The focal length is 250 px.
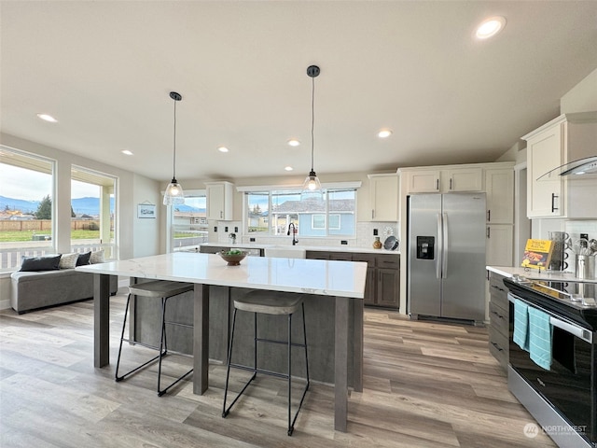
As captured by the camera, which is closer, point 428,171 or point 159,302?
point 159,302

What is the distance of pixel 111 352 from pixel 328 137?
11.2 ft

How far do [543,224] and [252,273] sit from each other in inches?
128

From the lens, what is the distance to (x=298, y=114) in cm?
276

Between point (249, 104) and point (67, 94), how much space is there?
6.13 ft

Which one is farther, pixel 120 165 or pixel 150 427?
pixel 120 165

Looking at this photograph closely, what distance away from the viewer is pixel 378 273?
3.98 metres

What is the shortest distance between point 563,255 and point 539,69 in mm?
1555

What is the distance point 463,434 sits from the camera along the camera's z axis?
1.56m

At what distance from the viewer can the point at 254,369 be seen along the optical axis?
6.52 ft

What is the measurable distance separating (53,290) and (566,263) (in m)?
6.21

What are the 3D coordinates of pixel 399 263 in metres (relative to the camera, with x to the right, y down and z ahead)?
(1.56, 0.61, 3.88)

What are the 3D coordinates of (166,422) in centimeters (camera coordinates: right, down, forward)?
(-85, 127, 162)

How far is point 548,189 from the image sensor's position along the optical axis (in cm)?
219

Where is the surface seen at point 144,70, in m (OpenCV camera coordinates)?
(-1.31, -1.30, 2.14)

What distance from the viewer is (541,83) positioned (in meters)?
2.12

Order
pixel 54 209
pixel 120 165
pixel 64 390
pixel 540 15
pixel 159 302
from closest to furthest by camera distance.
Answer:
pixel 540 15
pixel 64 390
pixel 159 302
pixel 54 209
pixel 120 165

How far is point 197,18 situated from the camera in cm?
161

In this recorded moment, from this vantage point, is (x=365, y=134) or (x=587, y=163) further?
(x=365, y=134)

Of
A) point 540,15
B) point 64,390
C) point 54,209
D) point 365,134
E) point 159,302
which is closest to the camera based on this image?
point 540,15

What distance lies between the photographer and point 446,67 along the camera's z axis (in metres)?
1.96

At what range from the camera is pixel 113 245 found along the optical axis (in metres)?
5.18

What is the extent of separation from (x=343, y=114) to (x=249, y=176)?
3076 mm
